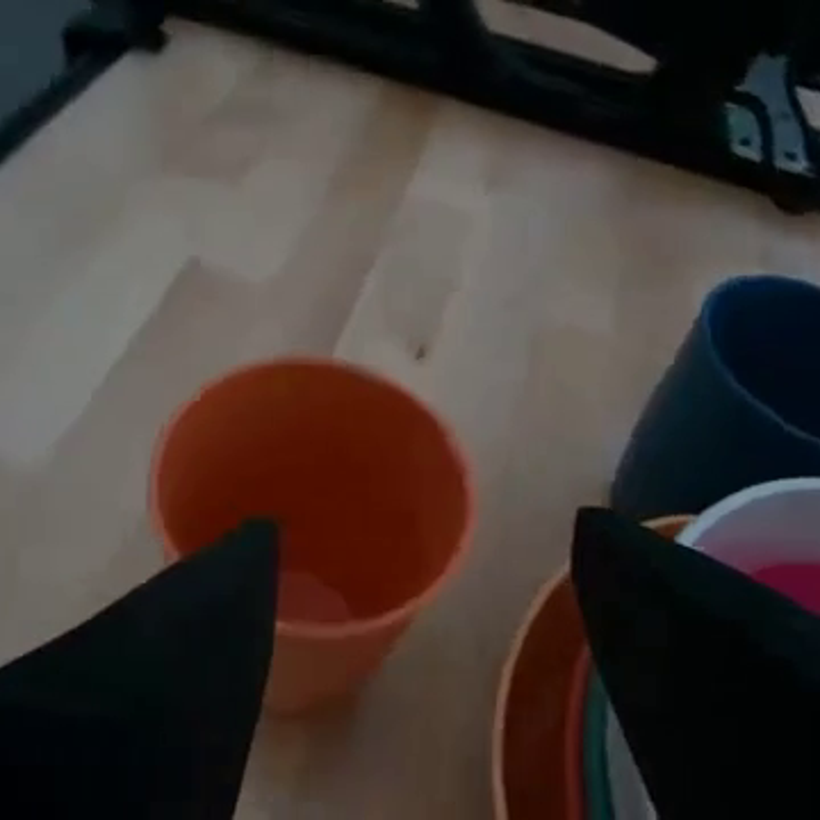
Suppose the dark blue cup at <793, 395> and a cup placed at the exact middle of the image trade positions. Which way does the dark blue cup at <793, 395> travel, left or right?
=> Left
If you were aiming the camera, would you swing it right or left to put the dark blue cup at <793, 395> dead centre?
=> Right
